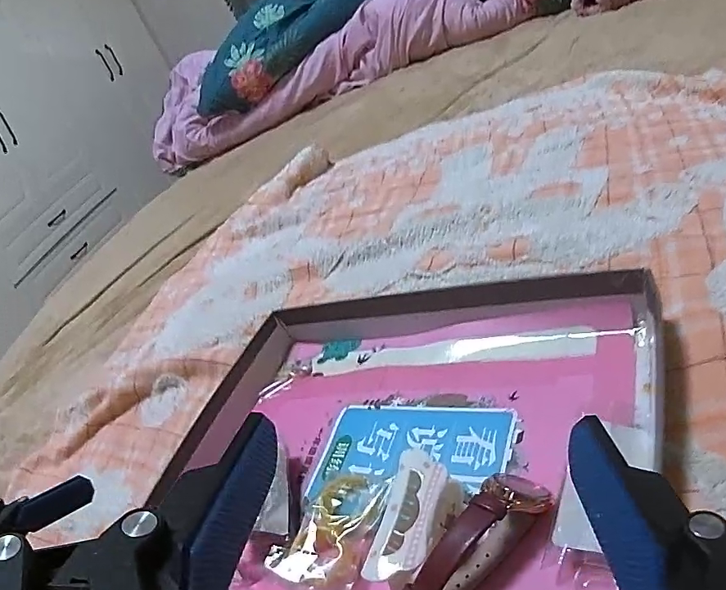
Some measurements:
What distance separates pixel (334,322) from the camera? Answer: 15.9 inches
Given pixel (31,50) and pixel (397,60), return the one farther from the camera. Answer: Pixel (31,50)
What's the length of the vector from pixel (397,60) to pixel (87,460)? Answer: 51.0 inches
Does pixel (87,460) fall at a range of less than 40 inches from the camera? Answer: Yep
